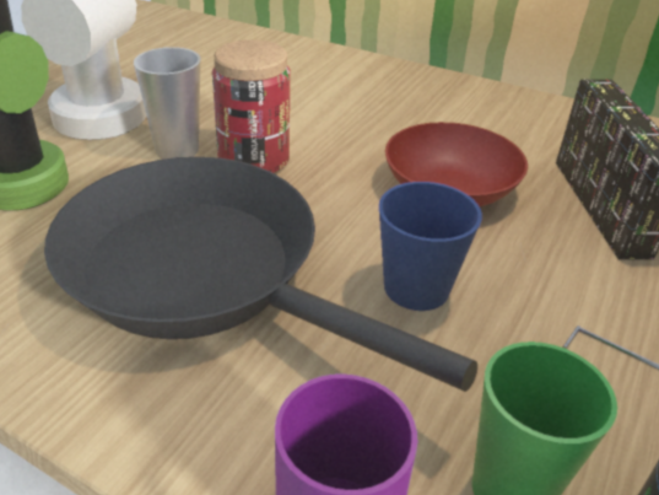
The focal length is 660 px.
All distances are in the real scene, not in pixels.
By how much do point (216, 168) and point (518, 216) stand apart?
317 millimetres

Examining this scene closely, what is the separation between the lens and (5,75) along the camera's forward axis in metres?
0.587

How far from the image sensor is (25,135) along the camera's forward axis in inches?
25.43

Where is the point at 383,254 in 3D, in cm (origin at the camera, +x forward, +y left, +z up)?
(56.7, -4.5, -0.6)

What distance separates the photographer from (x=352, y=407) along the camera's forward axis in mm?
400

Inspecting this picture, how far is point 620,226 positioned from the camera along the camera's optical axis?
64.3cm

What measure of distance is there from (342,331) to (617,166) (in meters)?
0.334

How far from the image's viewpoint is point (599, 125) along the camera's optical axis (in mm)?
677

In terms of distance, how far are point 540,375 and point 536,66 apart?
0.695 m

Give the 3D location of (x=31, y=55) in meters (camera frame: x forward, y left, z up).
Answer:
(0.607, 0.285, 0.183)

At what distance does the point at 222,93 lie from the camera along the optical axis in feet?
2.212

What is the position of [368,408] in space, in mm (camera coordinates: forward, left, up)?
(395, -23, -95)

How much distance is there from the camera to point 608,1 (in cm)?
90.7

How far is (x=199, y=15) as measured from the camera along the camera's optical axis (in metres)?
1.126

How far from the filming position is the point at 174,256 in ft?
2.025
